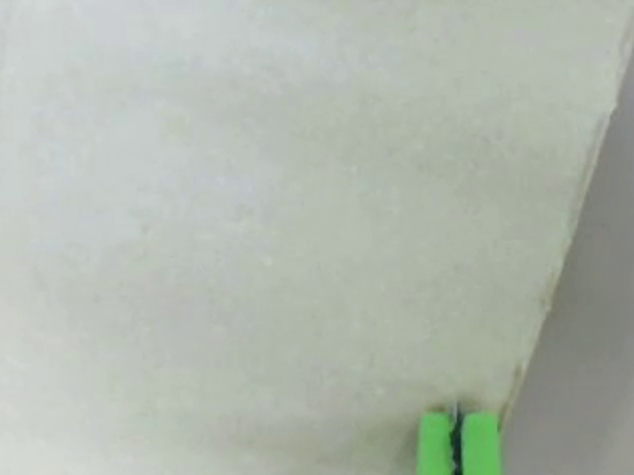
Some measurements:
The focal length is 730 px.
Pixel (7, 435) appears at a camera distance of 16.1 centimetres.
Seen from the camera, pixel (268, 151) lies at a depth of 12.4 centimetres.
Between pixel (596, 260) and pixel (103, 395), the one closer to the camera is pixel (103, 395).
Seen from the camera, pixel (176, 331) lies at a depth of 13.8 centimetres.
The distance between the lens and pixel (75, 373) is 14.6 centimetres.
